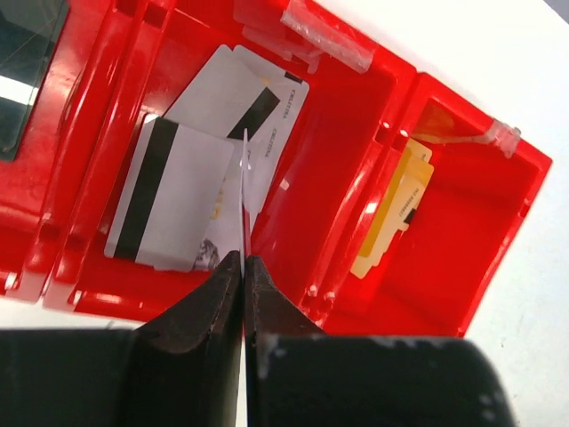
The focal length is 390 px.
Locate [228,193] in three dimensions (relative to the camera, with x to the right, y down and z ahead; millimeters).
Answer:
(-35, -12, 237)

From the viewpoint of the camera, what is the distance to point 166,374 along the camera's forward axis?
0.136ft

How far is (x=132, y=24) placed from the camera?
132 millimetres

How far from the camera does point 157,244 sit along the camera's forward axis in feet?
0.742

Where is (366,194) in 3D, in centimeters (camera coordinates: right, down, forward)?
(4.0, -0.9, 19.0)

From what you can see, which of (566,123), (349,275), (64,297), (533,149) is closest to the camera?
(64,297)

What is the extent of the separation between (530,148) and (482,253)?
70 mm

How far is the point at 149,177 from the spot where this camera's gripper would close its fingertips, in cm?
9.9

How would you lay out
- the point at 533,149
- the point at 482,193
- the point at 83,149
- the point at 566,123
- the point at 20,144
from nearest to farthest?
the point at 83,149 → the point at 20,144 → the point at 533,149 → the point at 482,193 → the point at 566,123

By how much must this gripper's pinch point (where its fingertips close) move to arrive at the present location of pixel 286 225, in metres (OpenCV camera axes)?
(0.016, -0.012, 0.081)

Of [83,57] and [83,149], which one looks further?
[83,57]

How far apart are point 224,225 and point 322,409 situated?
217 millimetres

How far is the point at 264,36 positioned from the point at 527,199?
0.183 meters

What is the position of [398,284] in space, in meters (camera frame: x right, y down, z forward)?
(0.087, 0.054, 0.300)

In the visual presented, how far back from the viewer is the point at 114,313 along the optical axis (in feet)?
0.634

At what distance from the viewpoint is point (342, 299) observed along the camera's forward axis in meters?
0.300

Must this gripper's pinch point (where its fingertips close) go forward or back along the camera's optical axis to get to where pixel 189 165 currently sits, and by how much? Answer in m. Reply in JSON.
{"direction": "forward", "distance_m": 0.074}

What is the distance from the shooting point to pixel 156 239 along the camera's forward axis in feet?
0.739

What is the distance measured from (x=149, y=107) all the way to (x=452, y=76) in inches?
8.64

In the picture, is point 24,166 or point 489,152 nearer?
point 24,166

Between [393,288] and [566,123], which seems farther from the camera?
[566,123]

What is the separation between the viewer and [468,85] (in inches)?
11.83

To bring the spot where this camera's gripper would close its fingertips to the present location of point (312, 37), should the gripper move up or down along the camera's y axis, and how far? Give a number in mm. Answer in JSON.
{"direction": "up", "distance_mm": 89}

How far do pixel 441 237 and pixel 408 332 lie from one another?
0.071m

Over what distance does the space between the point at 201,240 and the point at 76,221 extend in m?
0.102

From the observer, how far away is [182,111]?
21.4cm

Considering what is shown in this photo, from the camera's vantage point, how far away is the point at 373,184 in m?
0.190
